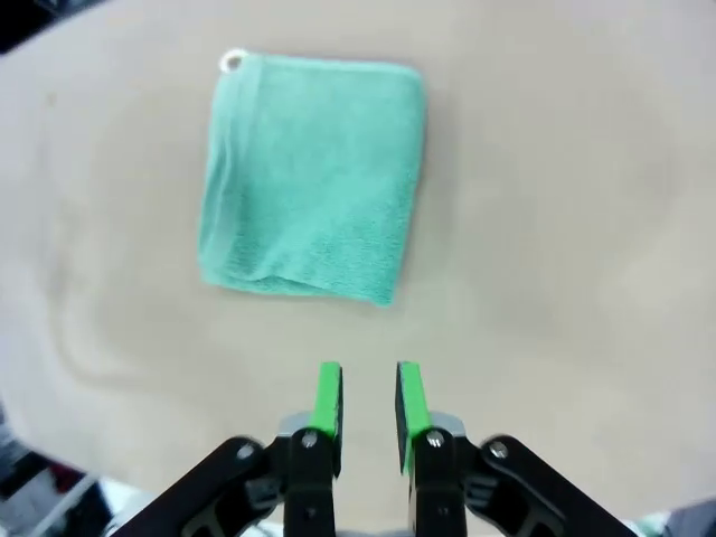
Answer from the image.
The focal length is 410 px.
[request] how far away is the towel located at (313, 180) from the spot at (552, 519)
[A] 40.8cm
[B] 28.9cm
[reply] B
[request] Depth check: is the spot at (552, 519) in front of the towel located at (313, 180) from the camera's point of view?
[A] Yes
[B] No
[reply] A
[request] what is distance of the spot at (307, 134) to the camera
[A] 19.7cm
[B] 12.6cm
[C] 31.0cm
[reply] C
